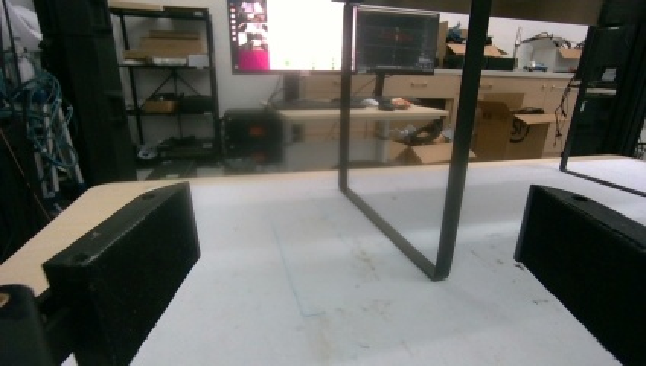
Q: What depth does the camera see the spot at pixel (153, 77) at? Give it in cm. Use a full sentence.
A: From where the picture was taken, the spot at pixel (153, 77) is about 283.4 centimetres away.
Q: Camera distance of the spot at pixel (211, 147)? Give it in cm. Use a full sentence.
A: The spot at pixel (211, 147) appears at a camera distance of 281.0 centimetres.
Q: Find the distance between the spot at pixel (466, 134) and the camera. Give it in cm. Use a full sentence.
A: The depth of the spot at pixel (466, 134) is 19.7 centimetres.
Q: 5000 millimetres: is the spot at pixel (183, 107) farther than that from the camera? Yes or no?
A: no
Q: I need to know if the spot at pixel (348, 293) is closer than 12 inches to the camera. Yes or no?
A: yes
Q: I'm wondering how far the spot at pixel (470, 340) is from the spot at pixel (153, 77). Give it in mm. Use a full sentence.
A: The direct distance between the spot at pixel (153, 77) and the spot at pixel (470, 340) works out to 3233 millimetres.
